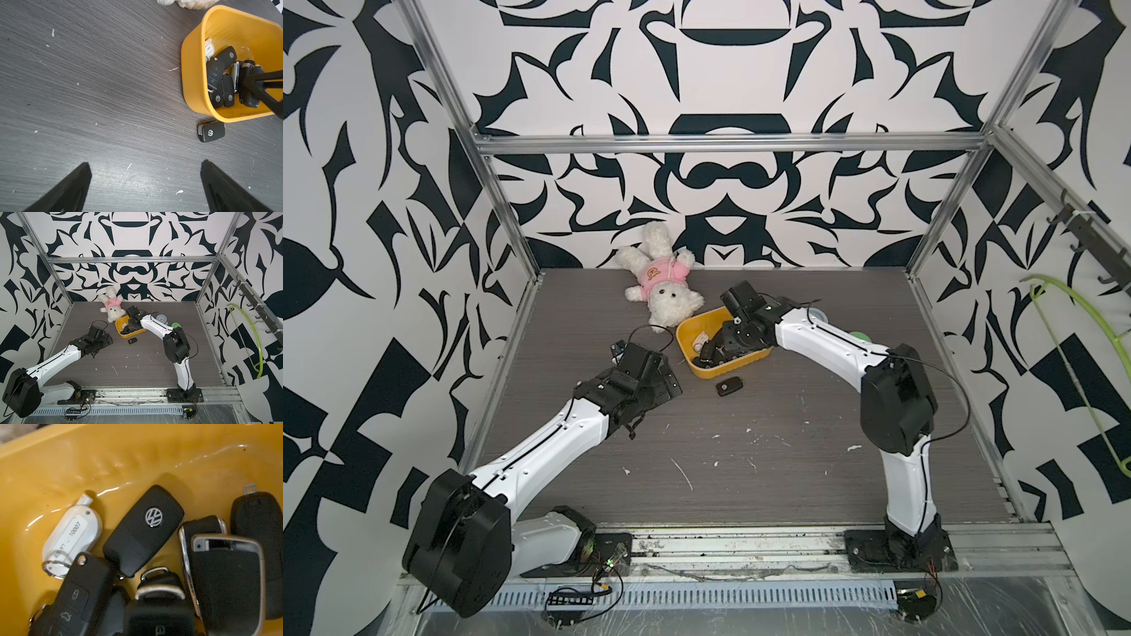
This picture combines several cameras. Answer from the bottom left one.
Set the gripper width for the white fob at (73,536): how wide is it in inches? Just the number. 1.1
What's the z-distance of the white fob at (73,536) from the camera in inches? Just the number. 5.3
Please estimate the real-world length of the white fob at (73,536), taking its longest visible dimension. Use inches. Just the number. 2.1
